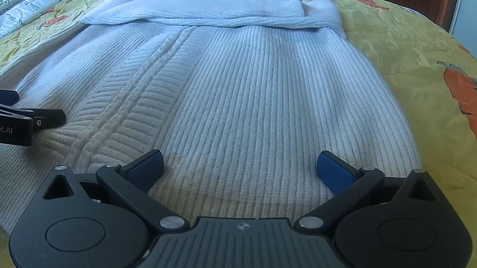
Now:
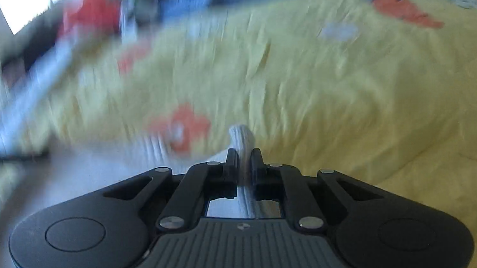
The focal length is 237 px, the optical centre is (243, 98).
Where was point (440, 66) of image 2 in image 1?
[380, 17]
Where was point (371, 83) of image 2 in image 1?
[340, 11]
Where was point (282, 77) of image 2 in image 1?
hidden
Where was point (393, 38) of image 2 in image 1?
[355, 5]
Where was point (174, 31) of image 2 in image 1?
out of view
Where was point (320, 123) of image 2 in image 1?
hidden
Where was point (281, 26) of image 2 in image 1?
out of view
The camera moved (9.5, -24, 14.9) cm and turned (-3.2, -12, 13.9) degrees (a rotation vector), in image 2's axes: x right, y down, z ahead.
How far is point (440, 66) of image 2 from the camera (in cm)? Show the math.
Same point in image 1: (380, 17)
Lens distortion: too large to triangulate
Depth by eye: about 20.7 cm
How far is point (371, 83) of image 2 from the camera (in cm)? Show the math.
Same point in image 1: (340, 11)
Lens distortion: too large to triangulate
Depth by eye: about 22.8 cm
